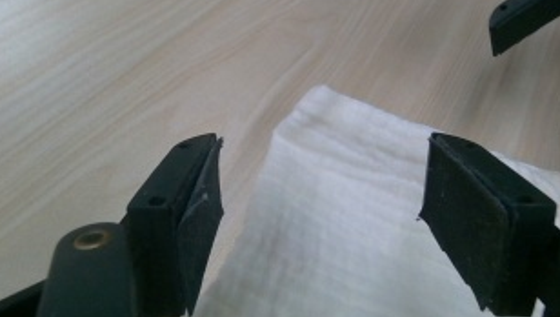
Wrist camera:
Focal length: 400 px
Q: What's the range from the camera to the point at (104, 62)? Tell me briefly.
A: Seen from the camera, the point at (104, 62) lies at a depth of 193 millimetres.
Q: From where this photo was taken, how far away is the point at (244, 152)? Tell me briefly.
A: From where the picture was taken, the point at (244, 152) is about 182 millimetres away.
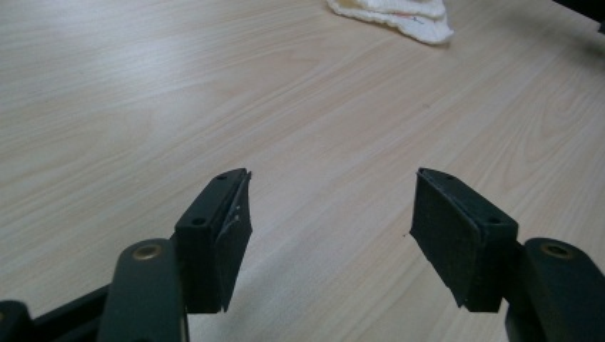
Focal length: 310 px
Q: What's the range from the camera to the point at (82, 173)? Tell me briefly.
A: Seen from the camera, the point at (82, 173) lies at a depth of 158 millimetres.
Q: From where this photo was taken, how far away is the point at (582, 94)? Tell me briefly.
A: From where the picture was taken, the point at (582, 94) is about 298 millimetres away.
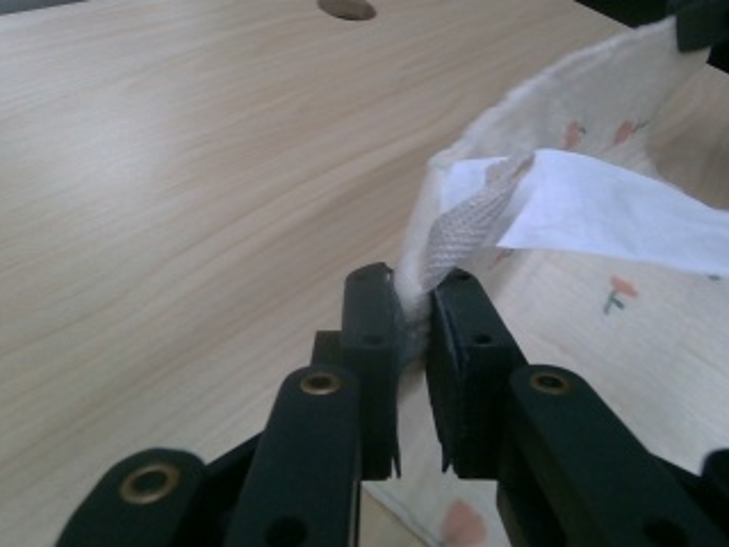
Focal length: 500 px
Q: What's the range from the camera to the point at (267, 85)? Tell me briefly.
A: Seen from the camera, the point at (267, 85) lies at a depth of 309 millimetres.
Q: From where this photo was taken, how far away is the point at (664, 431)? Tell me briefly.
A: From where the picture was taken, the point at (664, 431) is about 199 millimetres away.
